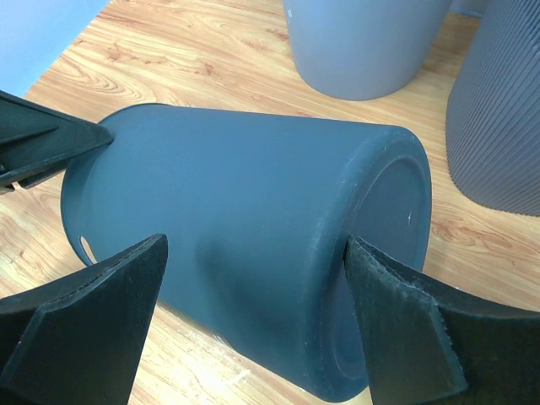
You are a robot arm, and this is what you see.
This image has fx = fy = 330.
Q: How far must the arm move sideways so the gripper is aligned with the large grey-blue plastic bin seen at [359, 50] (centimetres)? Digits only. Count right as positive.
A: 11.1
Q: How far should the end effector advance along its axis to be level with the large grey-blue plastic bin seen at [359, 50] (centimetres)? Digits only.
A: 29.1
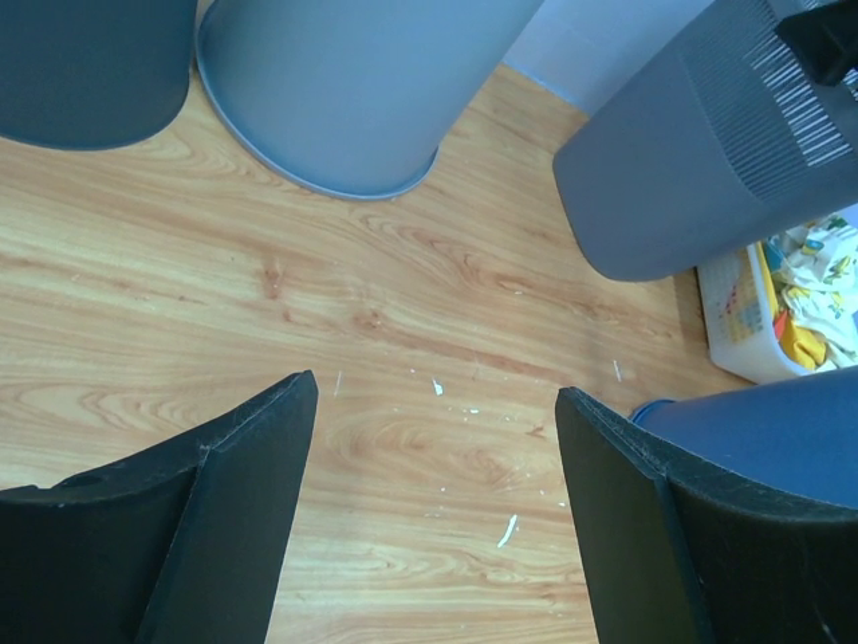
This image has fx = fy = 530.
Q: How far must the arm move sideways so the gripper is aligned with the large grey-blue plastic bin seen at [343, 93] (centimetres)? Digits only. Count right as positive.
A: -7.5
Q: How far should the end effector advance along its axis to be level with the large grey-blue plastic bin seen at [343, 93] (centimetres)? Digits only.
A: 29.8
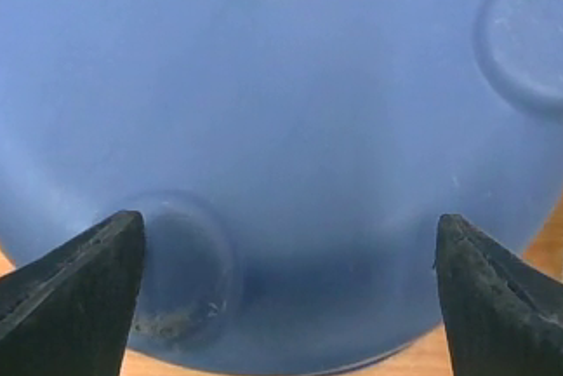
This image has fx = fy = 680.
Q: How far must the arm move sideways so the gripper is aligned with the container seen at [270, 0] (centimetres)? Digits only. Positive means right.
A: -0.5
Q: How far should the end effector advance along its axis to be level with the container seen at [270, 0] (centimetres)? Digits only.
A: 5.8
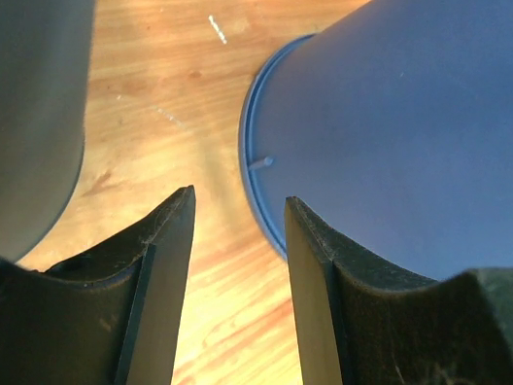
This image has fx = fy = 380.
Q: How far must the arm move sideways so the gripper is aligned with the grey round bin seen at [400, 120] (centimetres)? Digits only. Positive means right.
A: 7.8
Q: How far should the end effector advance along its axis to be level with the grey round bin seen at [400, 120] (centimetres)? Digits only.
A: 5.2
